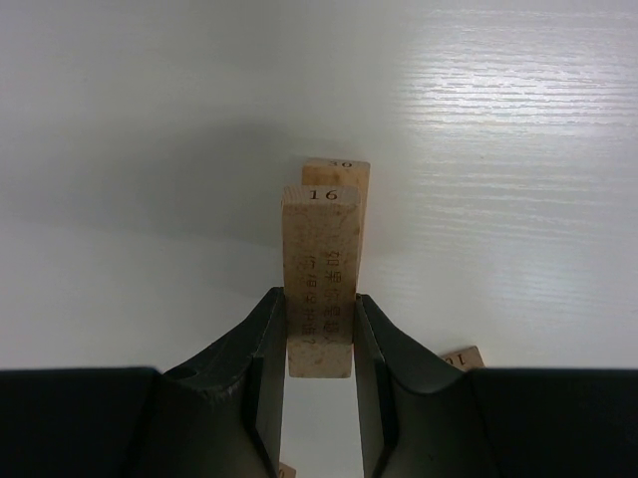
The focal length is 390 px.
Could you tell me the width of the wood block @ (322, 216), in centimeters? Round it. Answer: Roughly 2 cm
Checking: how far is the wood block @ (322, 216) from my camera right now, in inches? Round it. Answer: Roughly 5 in
